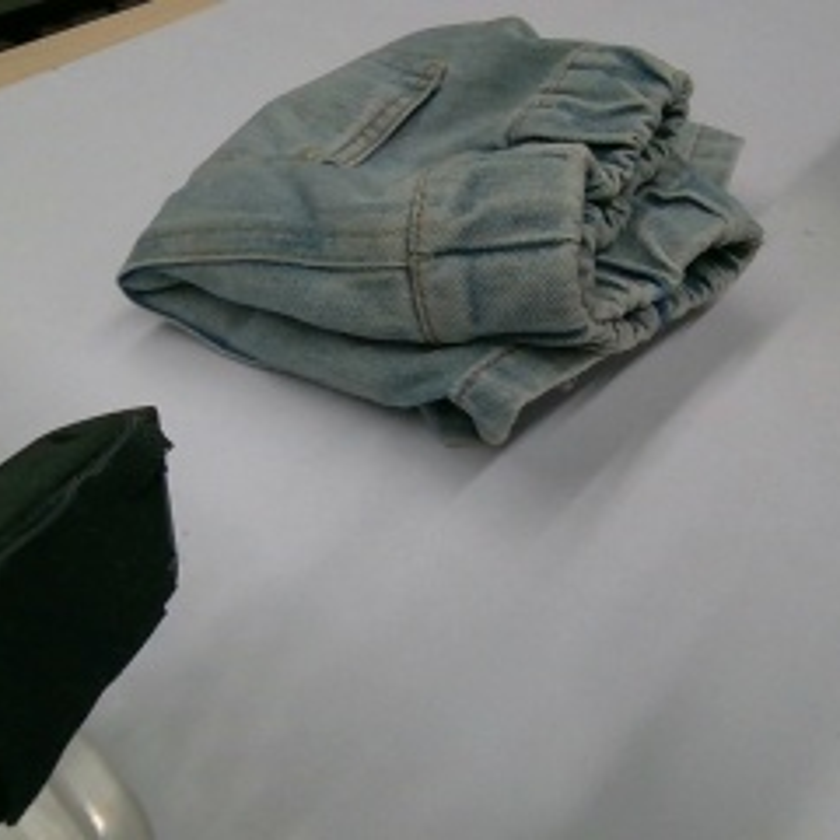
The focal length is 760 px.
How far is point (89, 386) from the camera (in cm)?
25.1
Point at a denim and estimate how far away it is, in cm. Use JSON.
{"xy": [463, 218], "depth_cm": 19.8}
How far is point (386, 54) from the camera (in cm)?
31.4
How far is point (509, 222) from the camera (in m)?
0.195
